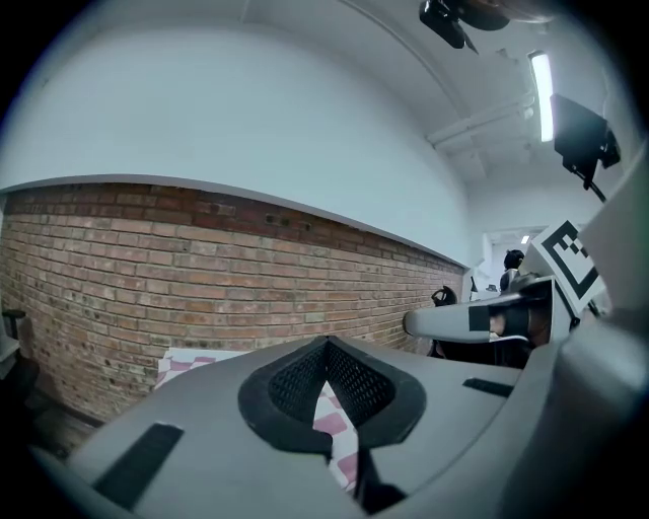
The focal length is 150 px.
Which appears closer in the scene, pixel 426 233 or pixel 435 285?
pixel 426 233

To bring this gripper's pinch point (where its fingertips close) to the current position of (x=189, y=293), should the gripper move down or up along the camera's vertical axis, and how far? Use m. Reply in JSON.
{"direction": "down", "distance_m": 0.078}

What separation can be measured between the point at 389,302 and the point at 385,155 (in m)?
1.06

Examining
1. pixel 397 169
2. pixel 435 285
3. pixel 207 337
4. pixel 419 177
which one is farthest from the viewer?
pixel 435 285

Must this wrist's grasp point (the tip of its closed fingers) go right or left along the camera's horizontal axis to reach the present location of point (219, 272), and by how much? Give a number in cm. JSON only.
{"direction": "left", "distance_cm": 44.1}

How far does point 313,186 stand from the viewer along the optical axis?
62.6 cm

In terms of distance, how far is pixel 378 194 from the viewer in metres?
0.83

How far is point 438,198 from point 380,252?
103.6cm

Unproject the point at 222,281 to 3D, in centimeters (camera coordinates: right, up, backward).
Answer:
(-42.3, -8.3, -56.7)

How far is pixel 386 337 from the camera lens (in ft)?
3.50

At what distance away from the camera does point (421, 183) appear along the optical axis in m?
1.12

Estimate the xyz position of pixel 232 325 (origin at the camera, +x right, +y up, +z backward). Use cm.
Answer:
(-39.7, -28.1, -57.9)

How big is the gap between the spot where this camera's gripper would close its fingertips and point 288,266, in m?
0.63

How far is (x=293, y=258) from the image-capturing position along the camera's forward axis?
28.45 inches

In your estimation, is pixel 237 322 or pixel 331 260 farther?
pixel 331 260

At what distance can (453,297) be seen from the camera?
0.91 metres

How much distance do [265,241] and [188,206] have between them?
37.2 cm

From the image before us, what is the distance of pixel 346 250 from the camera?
87.7 cm

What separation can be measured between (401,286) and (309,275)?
0.80m

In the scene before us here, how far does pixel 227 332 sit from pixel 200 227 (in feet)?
1.52

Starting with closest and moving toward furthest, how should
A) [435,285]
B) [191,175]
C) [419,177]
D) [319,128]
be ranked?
[191,175] < [319,128] < [419,177] < [435,285]

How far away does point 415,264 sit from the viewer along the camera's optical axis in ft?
4.12

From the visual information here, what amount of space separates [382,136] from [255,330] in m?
1.45

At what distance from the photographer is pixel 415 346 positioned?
1.31m

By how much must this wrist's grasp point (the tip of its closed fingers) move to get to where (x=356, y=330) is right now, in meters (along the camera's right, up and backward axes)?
(0.197, -0.391, -0.804)

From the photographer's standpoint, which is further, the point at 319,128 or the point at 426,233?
the point at 426,233

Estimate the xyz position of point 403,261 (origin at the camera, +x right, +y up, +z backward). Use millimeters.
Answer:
(637, 2, -1158)
